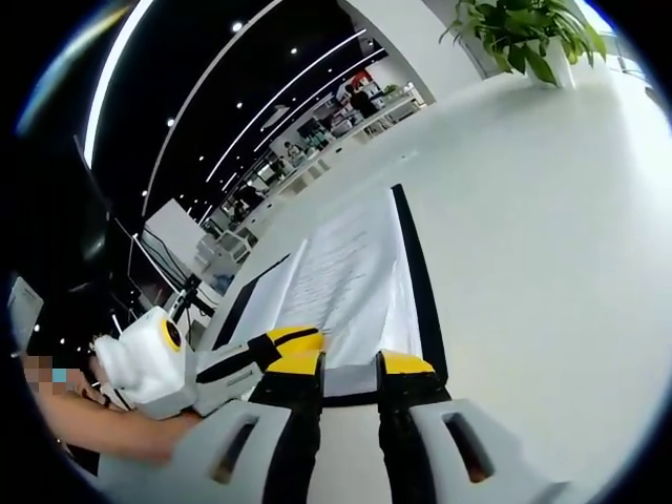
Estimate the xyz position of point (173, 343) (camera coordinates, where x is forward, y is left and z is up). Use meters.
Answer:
(0.118, 0.127, -0.065)

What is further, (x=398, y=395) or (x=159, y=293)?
(x=159, y=293)

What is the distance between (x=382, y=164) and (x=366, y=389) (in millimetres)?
505

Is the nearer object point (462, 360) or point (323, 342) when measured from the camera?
point (462, 360)

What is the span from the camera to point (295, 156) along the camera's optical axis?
5420 mm

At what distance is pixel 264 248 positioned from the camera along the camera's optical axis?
2.459 ft

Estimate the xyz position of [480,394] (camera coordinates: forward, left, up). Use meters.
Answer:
(0.089, -0.076, -0.077)

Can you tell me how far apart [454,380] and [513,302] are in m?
0.06

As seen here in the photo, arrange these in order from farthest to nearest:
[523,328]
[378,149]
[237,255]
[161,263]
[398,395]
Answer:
[237,255]
[378,149]
[161,263]
[523,328]
[398,395]

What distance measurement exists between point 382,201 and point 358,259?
5.04 inches

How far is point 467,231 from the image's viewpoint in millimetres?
181

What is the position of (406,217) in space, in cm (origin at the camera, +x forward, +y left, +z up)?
(26.4, -7.6, 4.8)

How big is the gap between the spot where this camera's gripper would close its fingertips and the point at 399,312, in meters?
0.05

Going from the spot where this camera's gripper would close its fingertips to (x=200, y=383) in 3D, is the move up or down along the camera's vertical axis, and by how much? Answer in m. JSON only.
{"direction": "down", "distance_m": 0.046}

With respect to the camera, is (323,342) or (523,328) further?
(323,342)

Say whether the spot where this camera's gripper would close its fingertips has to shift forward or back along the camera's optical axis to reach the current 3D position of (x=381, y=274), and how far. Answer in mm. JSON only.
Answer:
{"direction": "forward", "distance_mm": 79}

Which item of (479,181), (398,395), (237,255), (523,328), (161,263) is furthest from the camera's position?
(237,255)

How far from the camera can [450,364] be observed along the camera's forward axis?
0.375 feet

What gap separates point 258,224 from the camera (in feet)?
9.12

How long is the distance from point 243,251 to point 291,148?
3661mm

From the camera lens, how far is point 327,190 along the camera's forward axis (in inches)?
27.75

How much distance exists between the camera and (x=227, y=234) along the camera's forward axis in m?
3.04

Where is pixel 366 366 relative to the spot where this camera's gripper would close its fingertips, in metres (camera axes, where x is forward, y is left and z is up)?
(0.011, -0.011, -0.013)

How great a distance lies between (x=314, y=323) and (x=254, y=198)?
4874 millimetres

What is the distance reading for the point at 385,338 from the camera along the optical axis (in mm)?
144

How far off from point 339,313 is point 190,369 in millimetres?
148

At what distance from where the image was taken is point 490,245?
0.15 meters
